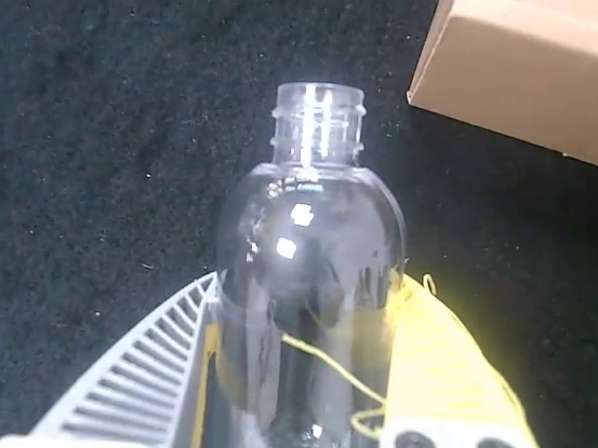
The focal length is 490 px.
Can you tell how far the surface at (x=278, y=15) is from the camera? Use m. 0.168 metres, roughly.
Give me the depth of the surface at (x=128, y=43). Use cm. Roughly 17.0 centimetres.
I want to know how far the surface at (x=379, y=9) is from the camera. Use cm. About 16.7 centimetres.
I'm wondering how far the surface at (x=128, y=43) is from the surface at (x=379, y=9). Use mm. ~87 millimetres
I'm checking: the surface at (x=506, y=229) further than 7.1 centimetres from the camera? Yes.
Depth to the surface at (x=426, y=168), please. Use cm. Roughly 15.5 centimetres.
